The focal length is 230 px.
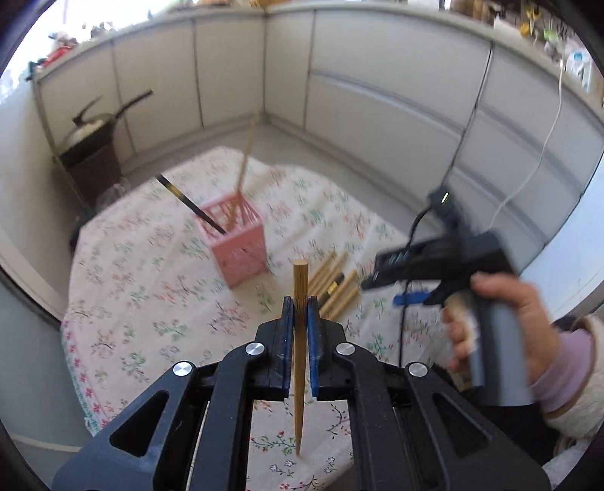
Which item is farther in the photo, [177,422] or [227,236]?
[227,236]

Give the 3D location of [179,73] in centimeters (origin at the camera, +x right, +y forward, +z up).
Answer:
(-59.4, 77.1, 83.9)

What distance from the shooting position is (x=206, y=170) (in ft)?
1.61

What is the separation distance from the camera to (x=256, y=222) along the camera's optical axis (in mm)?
265

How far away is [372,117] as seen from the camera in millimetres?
763

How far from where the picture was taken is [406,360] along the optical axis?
262 millimetres

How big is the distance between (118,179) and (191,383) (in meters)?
1.07

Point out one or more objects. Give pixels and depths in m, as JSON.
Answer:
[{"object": "floral tablecloth", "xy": [150, 286], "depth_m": 0.304}]

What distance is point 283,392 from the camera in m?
0.06

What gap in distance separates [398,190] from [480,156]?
39.3cm

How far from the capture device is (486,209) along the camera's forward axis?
578 mm

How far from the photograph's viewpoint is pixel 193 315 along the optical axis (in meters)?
0.29

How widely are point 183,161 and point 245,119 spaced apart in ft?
1.58

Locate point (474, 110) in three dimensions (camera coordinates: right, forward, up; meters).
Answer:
(0.504, 0.450, 0.400)

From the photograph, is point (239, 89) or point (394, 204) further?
point (239, 89)

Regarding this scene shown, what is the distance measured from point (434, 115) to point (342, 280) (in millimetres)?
638

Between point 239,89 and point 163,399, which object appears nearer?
point 163,399

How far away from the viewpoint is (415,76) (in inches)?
21.13
